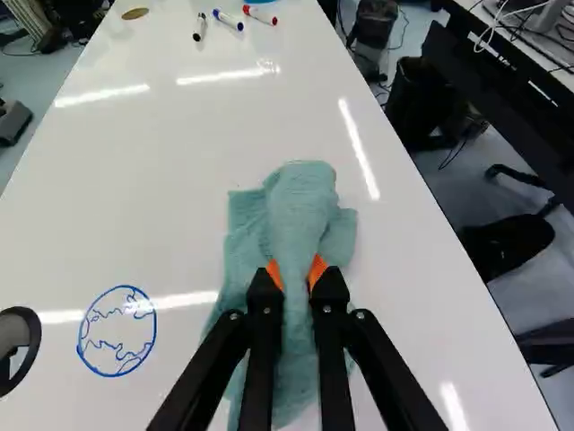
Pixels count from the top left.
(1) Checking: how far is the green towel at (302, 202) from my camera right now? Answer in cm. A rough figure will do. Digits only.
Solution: 19
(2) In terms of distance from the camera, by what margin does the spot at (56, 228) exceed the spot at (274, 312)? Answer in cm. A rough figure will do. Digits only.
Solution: 14
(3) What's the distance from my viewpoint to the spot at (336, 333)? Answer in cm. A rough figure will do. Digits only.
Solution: 11
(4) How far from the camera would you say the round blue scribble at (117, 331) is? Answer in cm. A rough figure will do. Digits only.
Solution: 21
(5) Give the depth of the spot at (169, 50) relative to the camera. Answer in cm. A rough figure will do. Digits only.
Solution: 46
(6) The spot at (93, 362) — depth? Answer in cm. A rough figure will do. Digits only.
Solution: 20
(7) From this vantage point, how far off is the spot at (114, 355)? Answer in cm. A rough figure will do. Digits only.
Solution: 20
